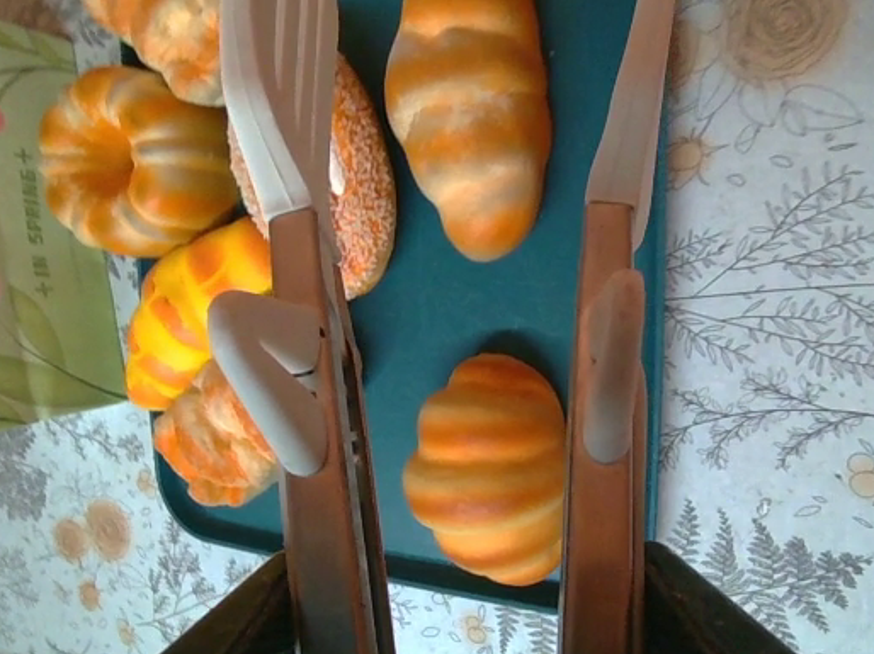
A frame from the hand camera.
Question: If you slide a card upward over the picture from the bottom, which of the long roll or the striped round bun disappears sooner?
Answer: the striped round bun

Question: Scanning the photo from top to bottom, which of the long roll or the striped round bun would you reach last?
Answer: the striped round bun

